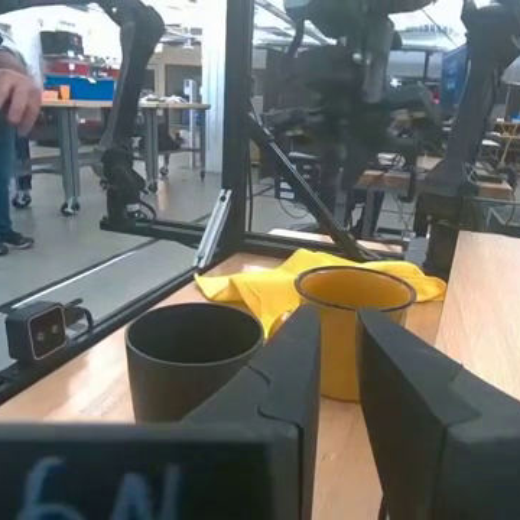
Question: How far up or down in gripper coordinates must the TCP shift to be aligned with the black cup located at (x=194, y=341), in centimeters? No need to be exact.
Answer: It's 9 cm down.

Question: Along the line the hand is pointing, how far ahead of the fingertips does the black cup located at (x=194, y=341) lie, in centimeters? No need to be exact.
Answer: 16 cm along the approach axis.

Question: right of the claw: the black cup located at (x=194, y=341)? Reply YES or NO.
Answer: NO

